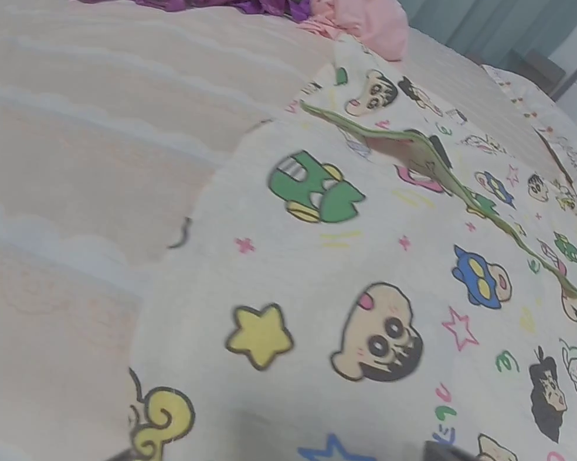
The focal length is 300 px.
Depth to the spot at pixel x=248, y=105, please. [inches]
8.0
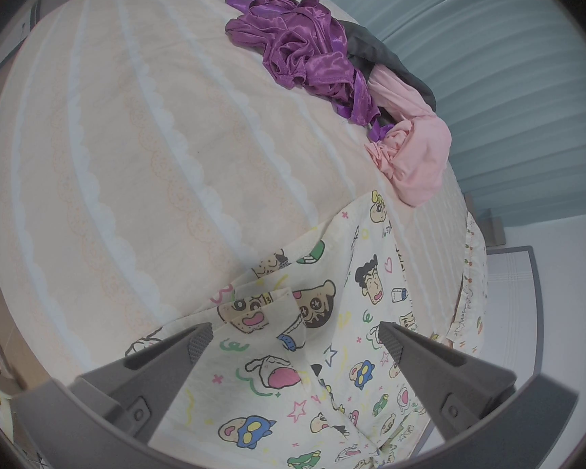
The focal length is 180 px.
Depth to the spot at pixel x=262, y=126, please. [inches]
6.4
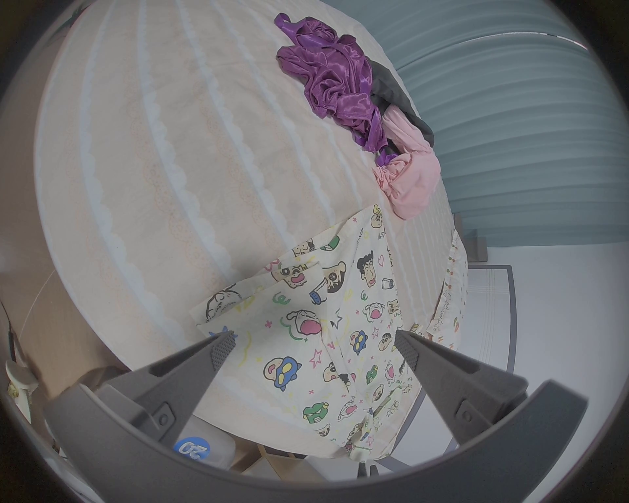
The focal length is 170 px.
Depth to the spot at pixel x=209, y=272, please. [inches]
5.7
